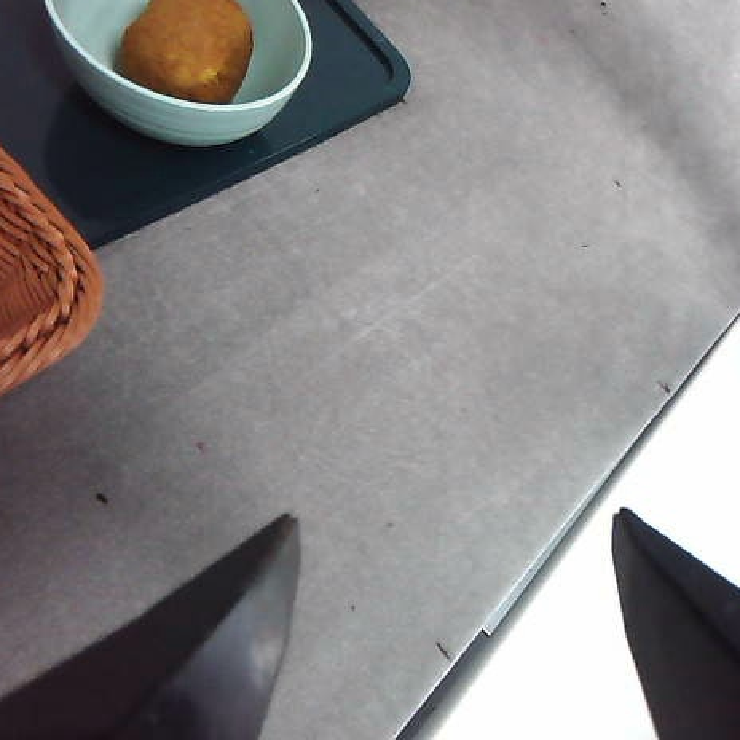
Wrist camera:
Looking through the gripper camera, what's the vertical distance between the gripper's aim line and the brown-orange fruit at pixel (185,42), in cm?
up 9.1 centimeters
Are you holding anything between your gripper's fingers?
No, there is nothing between my gripper's fingers.
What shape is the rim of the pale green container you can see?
The rim is round.
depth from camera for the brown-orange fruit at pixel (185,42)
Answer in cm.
around 35.0 centimeters
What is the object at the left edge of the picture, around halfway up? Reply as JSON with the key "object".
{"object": "woven basket"}
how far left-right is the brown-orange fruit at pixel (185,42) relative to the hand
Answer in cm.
left 13.2 centimeters
